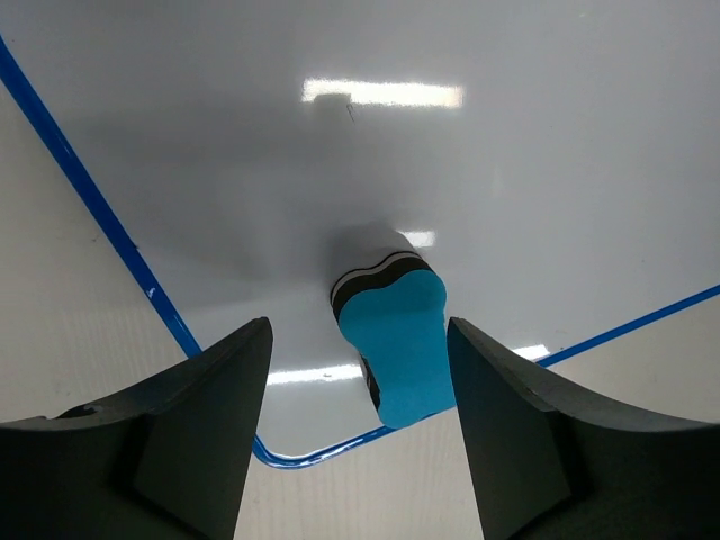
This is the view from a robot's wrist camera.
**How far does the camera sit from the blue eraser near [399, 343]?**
17.0 centimeters.

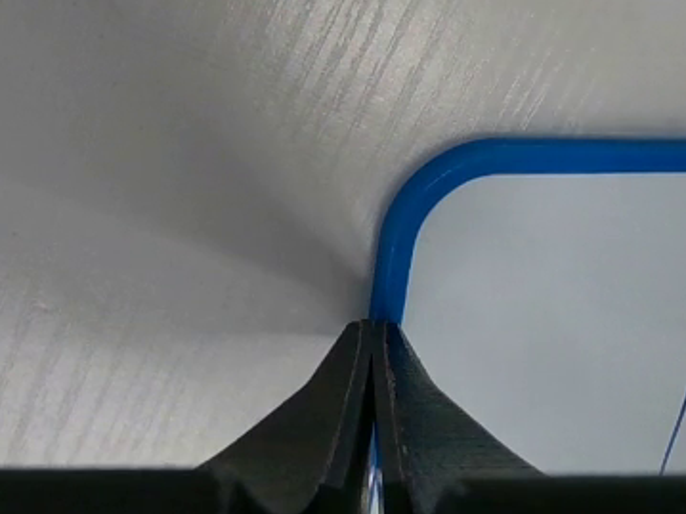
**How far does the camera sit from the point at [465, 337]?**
16.1 centimeters.

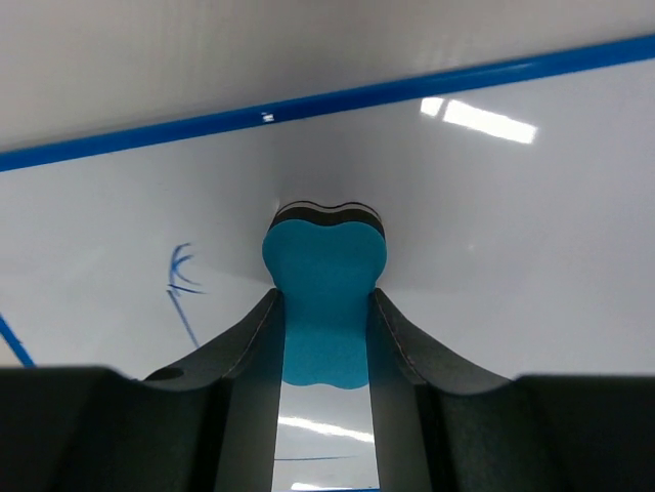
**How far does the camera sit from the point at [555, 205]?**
14.0 centimeters.

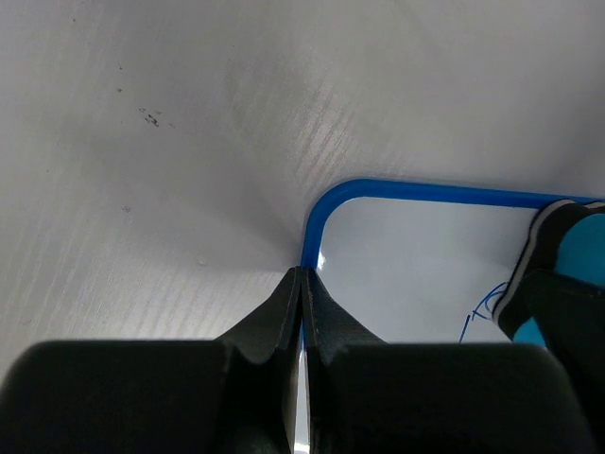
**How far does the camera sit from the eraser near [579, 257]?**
15.3 centimeters.

